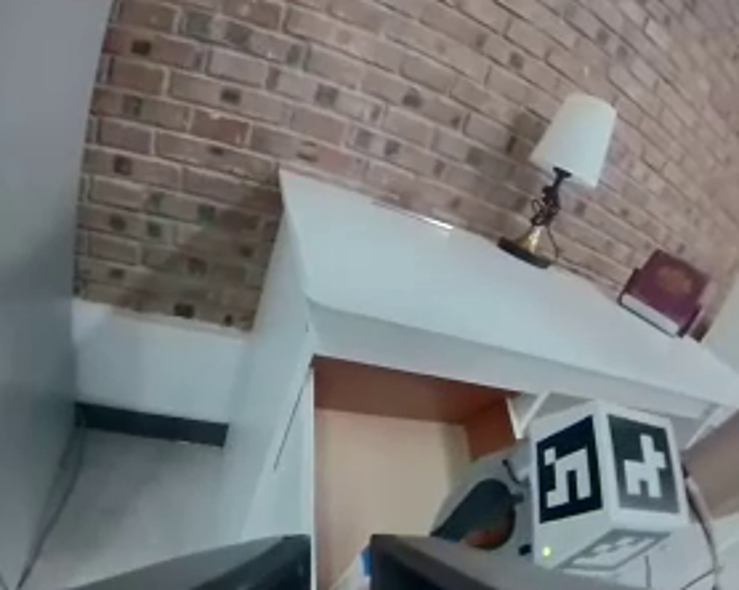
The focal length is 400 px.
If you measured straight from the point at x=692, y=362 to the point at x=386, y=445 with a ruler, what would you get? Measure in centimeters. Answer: 67.9
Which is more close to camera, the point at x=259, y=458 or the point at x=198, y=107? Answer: point at x=259, y=458
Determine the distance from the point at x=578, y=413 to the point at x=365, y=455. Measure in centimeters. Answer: 33.6
